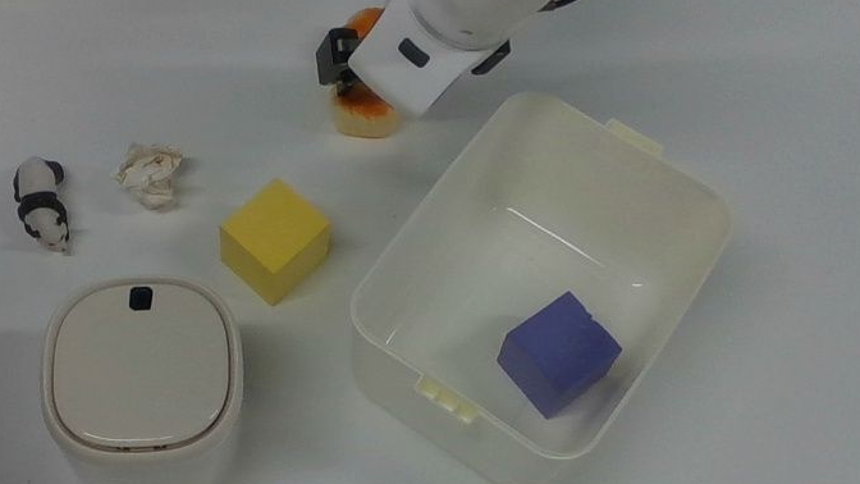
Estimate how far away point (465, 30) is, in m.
0.732
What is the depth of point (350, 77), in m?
0.911
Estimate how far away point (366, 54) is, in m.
0.760
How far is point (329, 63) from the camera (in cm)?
87.7
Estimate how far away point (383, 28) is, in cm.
75.8
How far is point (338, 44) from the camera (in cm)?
85.9
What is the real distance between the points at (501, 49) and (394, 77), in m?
0.158
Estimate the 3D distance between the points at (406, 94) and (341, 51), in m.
0.115
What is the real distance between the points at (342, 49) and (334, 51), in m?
0.006
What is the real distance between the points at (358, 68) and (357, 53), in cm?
1.1
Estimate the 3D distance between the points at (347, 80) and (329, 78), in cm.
1.8
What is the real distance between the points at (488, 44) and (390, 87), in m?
0.069
